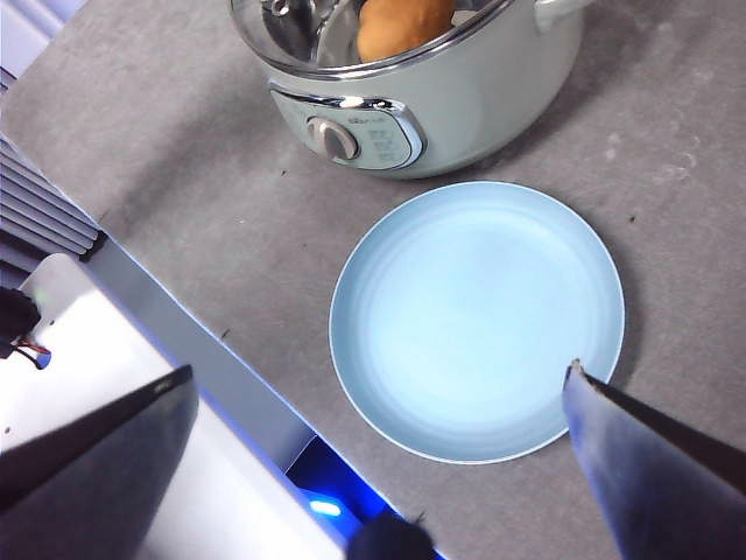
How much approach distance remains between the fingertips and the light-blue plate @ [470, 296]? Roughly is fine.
239 millimeters
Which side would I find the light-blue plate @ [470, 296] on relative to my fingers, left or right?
right
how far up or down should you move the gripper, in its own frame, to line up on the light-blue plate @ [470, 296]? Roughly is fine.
down 80 millimeters
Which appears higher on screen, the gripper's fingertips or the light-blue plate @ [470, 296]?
the light-blue plate @ [470, 296]
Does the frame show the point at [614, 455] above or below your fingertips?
below
